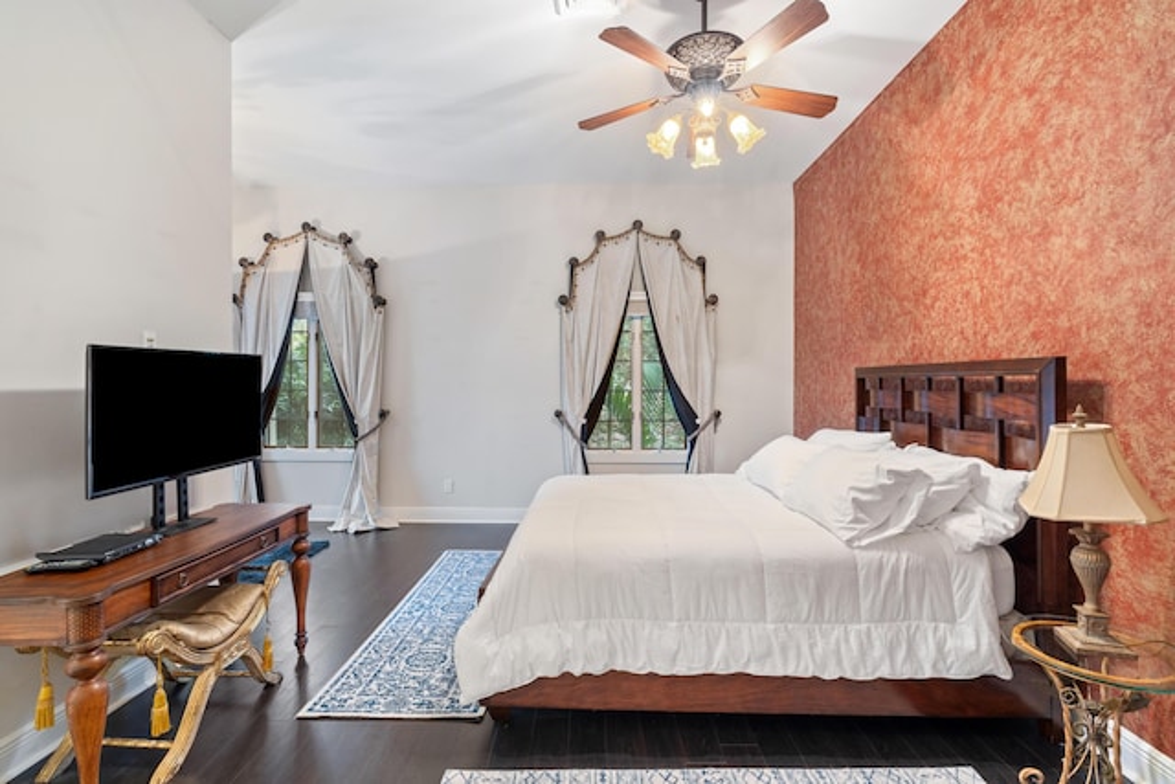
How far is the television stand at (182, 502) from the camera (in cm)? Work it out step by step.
Opposite edges: (154, 532), (213, 518)
Physical size: about 24.2 cm
Size in the image = sqrt((213 - 154)^2 + (532 - 518)^2) = 61 px
Focal length: about 560 px
Distance = focal length * physical size / size in the image = 560 * 24.2 / 61 = 222.2 cm
